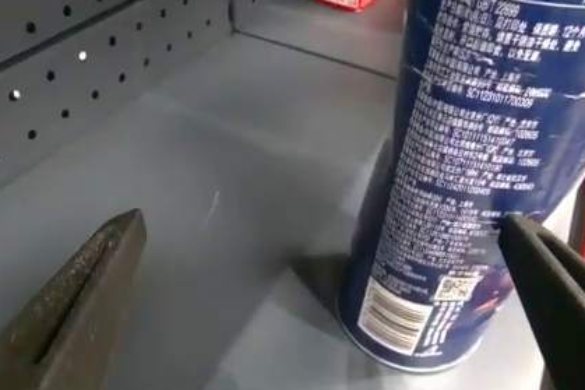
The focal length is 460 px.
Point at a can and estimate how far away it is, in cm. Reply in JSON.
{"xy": [529, 66], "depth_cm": 9.5}
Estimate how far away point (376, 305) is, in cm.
17.0
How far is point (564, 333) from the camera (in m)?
0.101
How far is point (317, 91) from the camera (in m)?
0.324
